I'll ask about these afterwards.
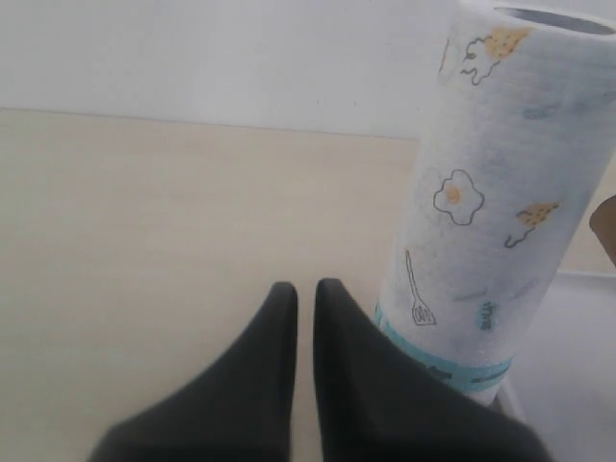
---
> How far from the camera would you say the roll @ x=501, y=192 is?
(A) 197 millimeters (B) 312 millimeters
(A) 197 millimeters
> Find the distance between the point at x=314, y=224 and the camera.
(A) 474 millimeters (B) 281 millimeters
(A) 474 millimeters
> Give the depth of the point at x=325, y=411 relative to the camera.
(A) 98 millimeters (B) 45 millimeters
(A) 98 millimeters
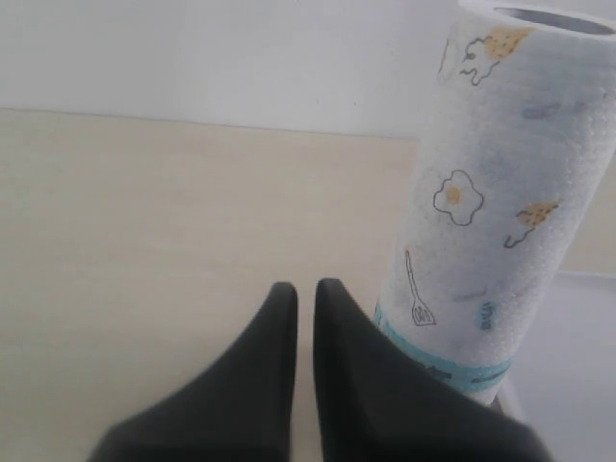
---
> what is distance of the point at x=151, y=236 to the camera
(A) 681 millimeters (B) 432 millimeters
(B) 432 millimeters
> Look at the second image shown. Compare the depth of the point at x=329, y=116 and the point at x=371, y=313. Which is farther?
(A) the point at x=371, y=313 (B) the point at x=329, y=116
(B) the point at x=329, y=116
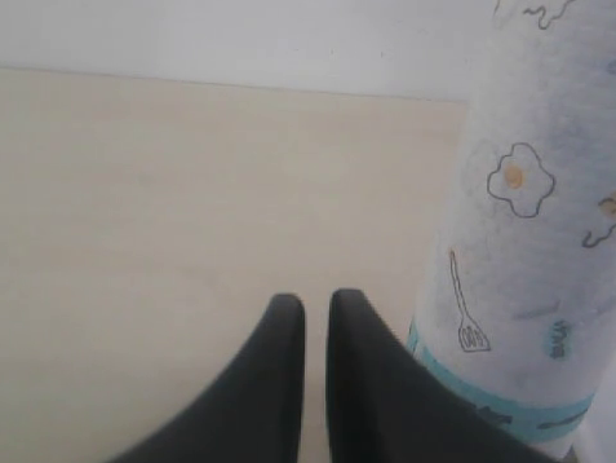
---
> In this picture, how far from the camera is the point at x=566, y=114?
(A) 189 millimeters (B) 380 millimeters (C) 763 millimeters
(A) 189 millimeters
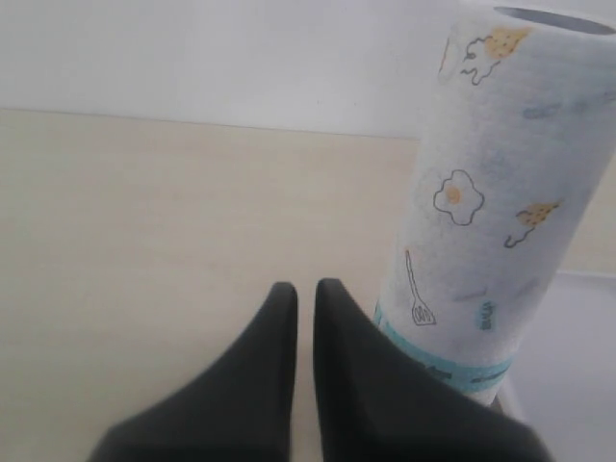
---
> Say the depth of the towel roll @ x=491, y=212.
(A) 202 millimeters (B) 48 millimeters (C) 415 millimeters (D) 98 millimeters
(A) 202 millimeters
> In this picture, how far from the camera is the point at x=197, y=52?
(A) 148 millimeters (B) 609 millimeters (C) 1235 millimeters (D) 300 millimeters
(B) 609 millimeters
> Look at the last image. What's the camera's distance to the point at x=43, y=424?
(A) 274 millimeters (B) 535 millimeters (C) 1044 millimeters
(A) 274 millimeters
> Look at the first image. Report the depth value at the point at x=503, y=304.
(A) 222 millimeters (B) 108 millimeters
(A) 222 millimeters
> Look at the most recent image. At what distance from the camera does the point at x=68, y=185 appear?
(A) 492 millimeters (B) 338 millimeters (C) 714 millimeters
(A) 492 millimeters
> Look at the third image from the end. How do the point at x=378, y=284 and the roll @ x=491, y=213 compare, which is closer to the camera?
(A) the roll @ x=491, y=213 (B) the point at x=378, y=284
(A) the roll @ x=491, y=213
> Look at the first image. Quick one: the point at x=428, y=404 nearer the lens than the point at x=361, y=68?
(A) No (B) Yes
(B) Yes
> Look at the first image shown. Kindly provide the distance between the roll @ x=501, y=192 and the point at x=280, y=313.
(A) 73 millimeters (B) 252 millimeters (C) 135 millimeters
(C) 135 millimeters
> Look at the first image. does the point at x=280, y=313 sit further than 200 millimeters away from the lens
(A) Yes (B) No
(B) No
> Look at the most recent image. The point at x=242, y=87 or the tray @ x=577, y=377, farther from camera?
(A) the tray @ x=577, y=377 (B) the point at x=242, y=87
(B) the point at x=242, y=87
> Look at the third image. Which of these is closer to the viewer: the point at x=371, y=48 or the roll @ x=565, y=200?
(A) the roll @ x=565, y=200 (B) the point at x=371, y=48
(A) the roll @ x=565, y=200
